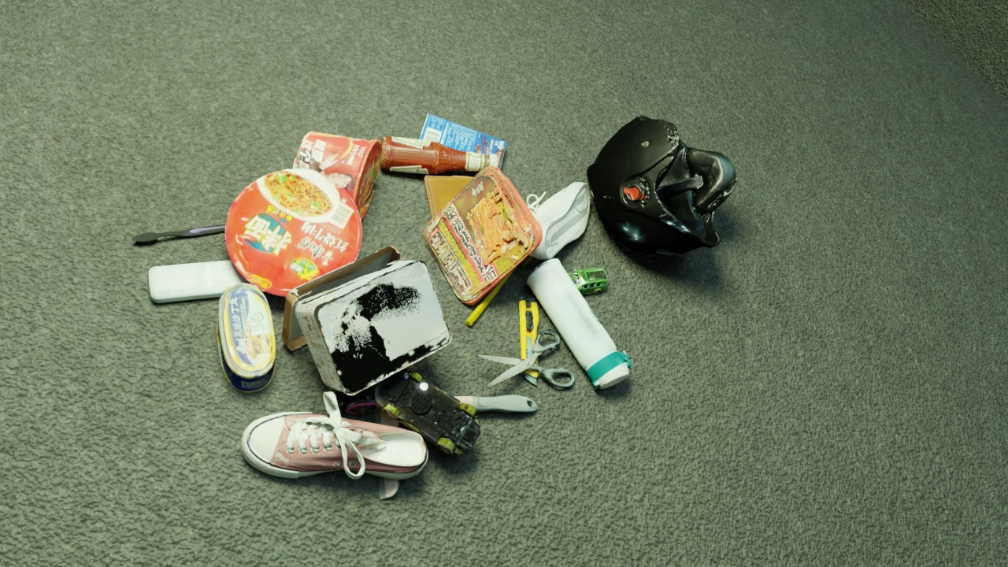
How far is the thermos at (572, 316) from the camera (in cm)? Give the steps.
Opposite edges: (540, 264), (619, 383)
Actual span across the view ≈ 23.0 cm
Span in pixels = √((619 − 540)² + (383 − 264)²) = 143 px
Focal length ≈ 720 px
Depth = focal length × actual span / span in pixels = 720 × 23.0 / 143 = 115.8 cm
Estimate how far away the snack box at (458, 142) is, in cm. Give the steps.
Opposite edges: (423, 125), (505, 154)
Actual span across the view ≈ 16.1 cm
Span in pixels = √((505 − 423)² + (154 − 125)²) = 87 px
Depth = focal length × actual span / span in pixels = 720 × 16.1 / 87 = 133.2 cm
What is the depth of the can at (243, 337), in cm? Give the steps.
Opposite edges: (246, 283), (246, 392)
Actual span across the view ≈ 14.9 cm
Span in pixels = 392 − 283 = 109 px
Depth = focal length × actual span / span in pixels = 720 × 14.9 / 109 = 98.4 cm
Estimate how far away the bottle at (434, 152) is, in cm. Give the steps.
Opposite edges: (380, 152), (499, 165)
Actual span across the view ≈ 21.0 cm
Span in pixels = √((499 − 380)² + (165 − 152)²) = 120 px
Depth = focal length × actual span / span in pixels = 720 × 21.0 / 120 = 126.0 cm
